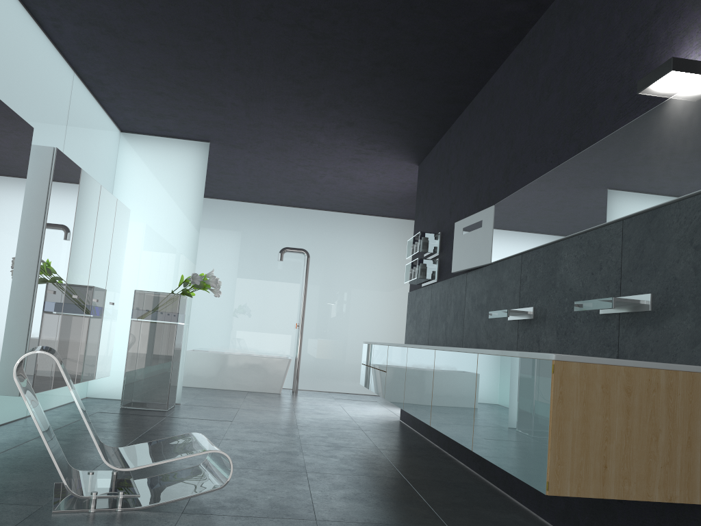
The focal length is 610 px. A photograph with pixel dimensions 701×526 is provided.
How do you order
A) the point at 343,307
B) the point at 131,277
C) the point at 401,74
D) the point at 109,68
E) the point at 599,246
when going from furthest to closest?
the point at 343,307
the point at 131,277
the point at 109,68
the point at 401,74
the point at 599,246

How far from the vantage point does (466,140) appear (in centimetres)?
672

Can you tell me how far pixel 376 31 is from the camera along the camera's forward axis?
17.5ft

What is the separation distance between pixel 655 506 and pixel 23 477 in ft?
12.3

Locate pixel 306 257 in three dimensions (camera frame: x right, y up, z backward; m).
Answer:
(-0.87, 0.38, -11.95)

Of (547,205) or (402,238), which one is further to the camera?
(402,238)

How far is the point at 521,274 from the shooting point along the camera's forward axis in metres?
4.74

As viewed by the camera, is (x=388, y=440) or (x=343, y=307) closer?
(x=388, y=440)

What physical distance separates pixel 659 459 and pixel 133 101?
7048 millimetres

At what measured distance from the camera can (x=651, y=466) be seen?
246 cm

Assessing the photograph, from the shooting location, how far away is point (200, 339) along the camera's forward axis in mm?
12306

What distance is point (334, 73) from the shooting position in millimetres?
6253

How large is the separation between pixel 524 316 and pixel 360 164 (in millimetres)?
5299

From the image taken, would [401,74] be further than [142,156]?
No

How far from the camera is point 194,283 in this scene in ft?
24.8

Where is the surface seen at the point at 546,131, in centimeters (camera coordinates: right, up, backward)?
(148, 109, -457)

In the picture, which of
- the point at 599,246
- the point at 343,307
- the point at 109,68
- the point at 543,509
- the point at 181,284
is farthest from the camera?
the point at 343,307

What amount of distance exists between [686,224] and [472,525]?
2.17 meters

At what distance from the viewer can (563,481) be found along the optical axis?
2407 millimetres

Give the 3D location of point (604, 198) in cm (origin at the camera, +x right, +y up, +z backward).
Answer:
(149, 45, -355)

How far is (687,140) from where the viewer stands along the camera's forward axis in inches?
112

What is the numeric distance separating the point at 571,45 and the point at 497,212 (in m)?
1.55

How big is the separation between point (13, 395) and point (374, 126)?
16.3 feet
